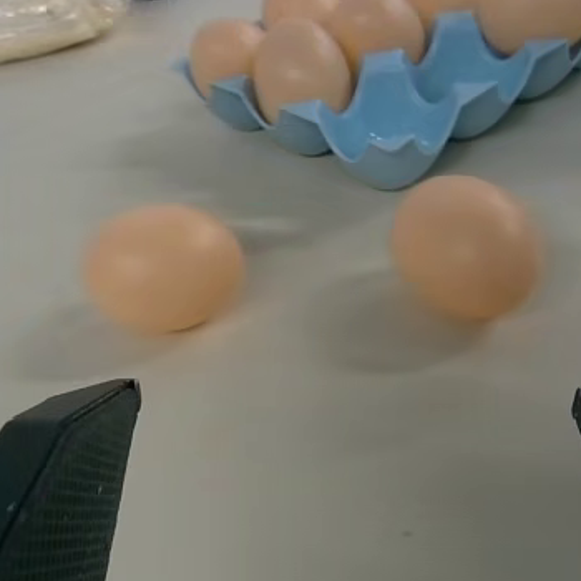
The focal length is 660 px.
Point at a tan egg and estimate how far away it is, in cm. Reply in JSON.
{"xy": [465, 244], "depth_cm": 17.6}
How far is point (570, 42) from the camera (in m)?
0.280
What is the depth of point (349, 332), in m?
0.202
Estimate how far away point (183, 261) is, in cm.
19.6
